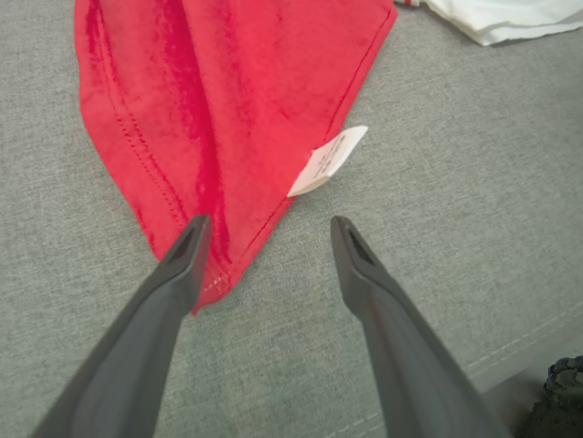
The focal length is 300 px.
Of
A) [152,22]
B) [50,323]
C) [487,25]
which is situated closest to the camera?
[50,323]

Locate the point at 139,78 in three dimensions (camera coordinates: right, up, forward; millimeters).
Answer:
(-67, 62, 122)

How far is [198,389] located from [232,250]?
0.171 feet

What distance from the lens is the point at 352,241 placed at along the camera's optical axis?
91 millimetres

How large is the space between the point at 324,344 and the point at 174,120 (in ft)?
0.364

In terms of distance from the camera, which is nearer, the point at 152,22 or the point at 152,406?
the point at 152,406

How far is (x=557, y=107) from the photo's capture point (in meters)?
0.176

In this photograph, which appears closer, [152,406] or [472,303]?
[152,406]

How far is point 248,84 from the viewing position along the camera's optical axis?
138 mm

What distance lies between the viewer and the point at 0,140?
0.382 feet

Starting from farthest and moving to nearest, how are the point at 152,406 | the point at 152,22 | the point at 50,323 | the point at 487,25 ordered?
the point at 487,25, the point at 152,22, the point at 50,323, the point at 152,406

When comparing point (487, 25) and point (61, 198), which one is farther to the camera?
point (487, 25)

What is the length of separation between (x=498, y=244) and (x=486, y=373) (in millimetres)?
56

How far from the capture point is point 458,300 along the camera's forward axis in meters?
0.134

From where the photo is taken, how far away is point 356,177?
13.9cm

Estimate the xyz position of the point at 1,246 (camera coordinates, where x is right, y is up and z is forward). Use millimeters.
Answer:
(-115, -11, 104)

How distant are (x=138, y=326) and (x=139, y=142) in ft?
0.257

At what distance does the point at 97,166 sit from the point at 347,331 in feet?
0.414

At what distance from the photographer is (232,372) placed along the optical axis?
110 mm

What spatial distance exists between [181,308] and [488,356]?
0.127 metres

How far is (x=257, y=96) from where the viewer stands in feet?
0.455

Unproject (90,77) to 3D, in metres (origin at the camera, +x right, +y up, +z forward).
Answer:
(-0.091, 0.064, 0.122)

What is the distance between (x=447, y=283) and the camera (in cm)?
13.5
